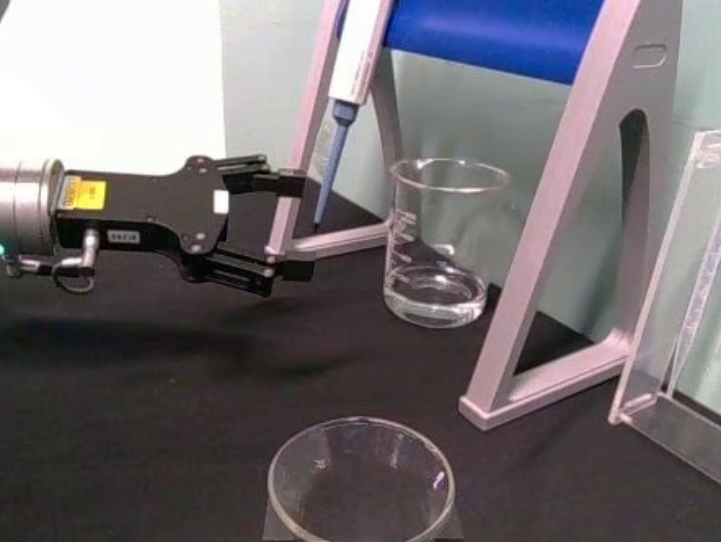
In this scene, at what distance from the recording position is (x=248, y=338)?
0.478 m

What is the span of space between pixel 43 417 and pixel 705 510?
0.387m

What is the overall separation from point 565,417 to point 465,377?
7.1 cm

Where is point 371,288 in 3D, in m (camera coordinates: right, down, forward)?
(0.009, 0.016, 0.572)

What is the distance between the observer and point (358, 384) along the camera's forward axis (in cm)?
43.4

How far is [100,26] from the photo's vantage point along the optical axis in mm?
923

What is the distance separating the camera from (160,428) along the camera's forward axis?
0.378 metres

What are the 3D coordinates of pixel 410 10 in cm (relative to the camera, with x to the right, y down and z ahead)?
(3.5, -18.7, 47.7)

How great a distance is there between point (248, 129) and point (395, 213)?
0.567 m

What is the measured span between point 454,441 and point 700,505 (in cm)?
13.7

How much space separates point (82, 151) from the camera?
978 mm

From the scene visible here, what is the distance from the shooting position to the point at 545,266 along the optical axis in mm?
372

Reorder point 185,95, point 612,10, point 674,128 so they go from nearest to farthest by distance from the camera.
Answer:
point 612,10 < point 674,128 < point 185,95

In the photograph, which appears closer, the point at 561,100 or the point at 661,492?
the point at 661,492

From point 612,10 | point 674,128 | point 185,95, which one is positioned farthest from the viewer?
point 185,95

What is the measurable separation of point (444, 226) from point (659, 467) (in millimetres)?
216

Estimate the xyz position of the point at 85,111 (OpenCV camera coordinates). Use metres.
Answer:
(-0.412, -0.238, 0.957)

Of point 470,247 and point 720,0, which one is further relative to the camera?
point 470,247

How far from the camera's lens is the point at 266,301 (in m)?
0.535

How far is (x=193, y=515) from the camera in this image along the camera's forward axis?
1.044 feet

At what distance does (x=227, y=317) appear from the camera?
0.507 meters

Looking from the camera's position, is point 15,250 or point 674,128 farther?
point 674,128

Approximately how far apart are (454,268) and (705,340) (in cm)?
17.9
